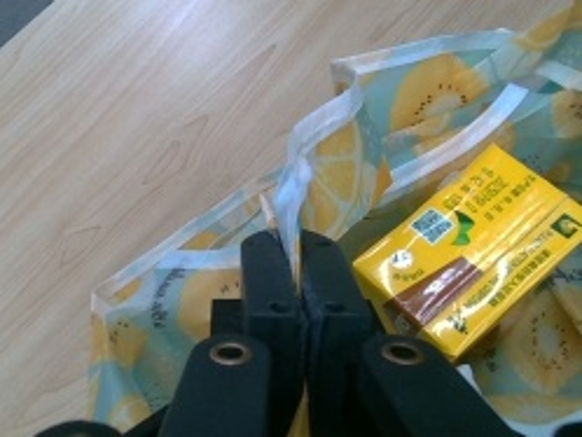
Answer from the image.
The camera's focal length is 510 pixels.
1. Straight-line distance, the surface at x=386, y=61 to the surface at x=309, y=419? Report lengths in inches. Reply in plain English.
approx 5.0 inches
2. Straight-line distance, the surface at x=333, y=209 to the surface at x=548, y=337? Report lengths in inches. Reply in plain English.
approx 4.3 inches
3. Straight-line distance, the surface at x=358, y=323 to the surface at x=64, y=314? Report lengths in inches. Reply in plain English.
approx 9.3 inches
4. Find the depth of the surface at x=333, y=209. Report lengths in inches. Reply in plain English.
It's 6.2 inches away.
